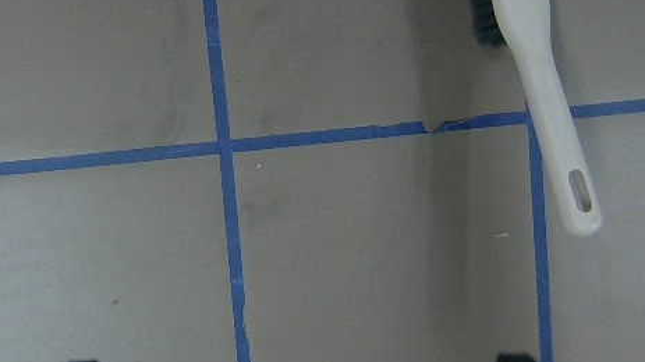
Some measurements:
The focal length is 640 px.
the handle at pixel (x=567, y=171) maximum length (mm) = 122
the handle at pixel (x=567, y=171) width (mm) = 24
